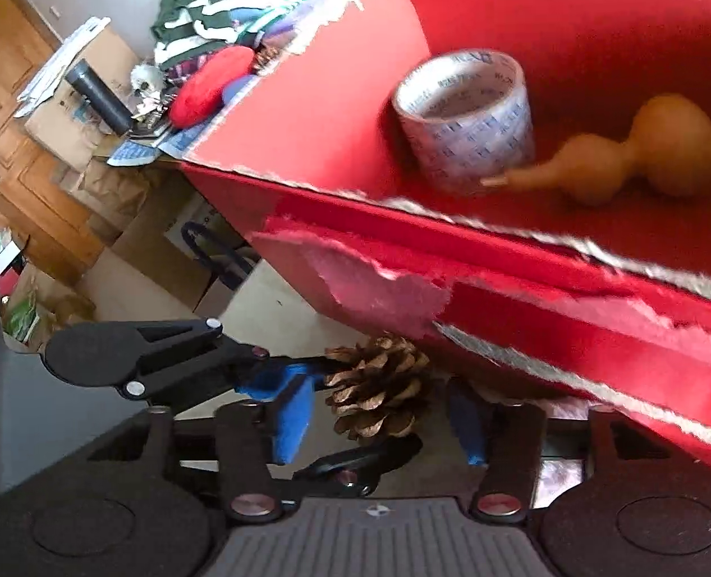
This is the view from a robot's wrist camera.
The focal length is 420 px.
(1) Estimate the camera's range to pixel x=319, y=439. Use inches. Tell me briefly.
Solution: Close to 8.5 inches.
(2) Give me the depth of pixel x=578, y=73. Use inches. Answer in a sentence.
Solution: That's 8.2 inches.
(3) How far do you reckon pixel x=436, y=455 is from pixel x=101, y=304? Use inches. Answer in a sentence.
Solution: My estimate is 85.4 inches.
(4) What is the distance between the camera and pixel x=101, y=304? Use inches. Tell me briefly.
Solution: Around 74.0 inches.
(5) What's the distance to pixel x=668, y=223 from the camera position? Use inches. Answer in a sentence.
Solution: The camera is 7.3 inches from pixel x=668, y=223.
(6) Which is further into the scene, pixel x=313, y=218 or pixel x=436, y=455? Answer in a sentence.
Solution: It's pixel x=436, y=455.
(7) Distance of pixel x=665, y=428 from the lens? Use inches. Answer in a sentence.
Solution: The depth is 4.2 inches.
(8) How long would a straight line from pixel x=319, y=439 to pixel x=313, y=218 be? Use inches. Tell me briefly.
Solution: 5.5 inches or so.
